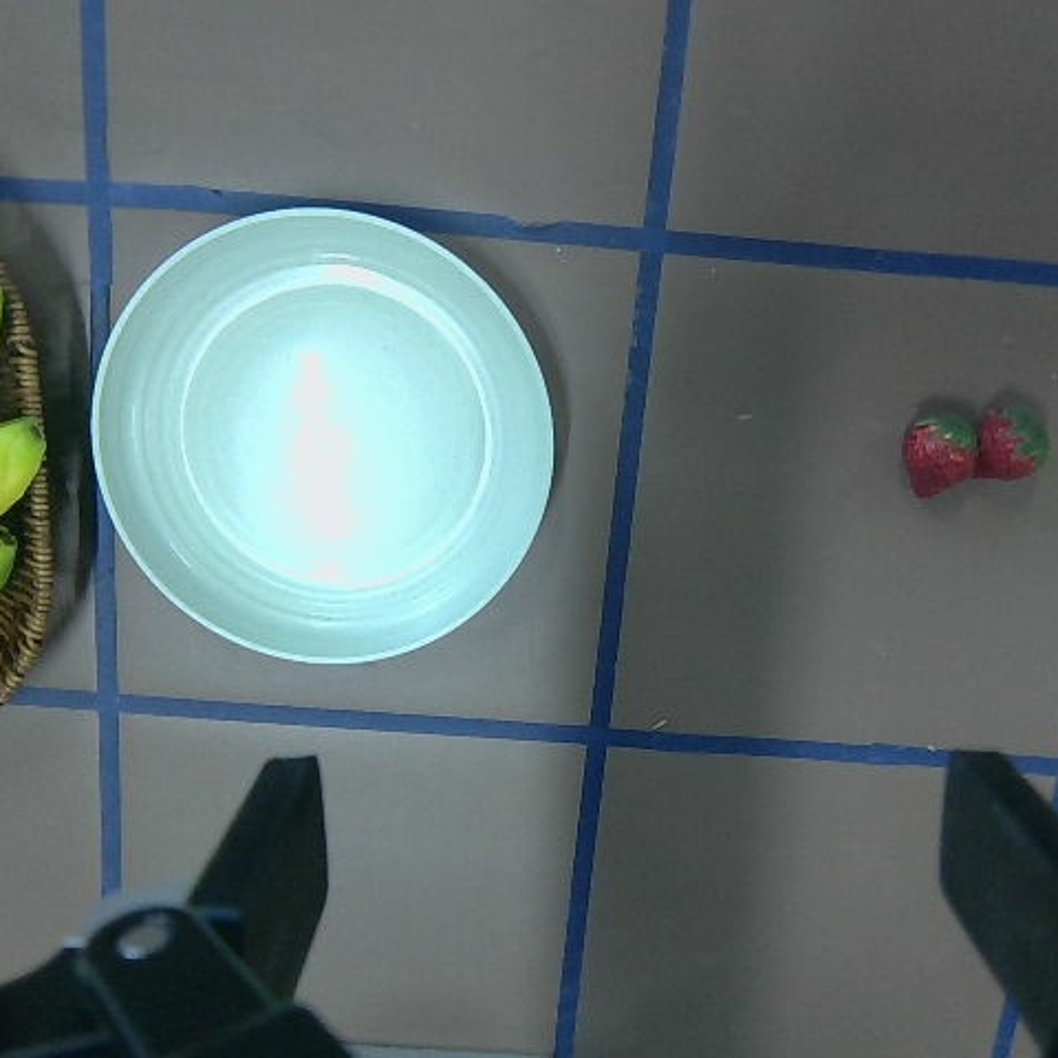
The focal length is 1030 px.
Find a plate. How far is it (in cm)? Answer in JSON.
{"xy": [322, 428], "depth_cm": 45.9}
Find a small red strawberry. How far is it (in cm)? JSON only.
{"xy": [940, 441], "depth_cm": 44.9}
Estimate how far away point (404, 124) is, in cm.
43.4
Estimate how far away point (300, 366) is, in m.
0.452
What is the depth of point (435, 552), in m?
0.470
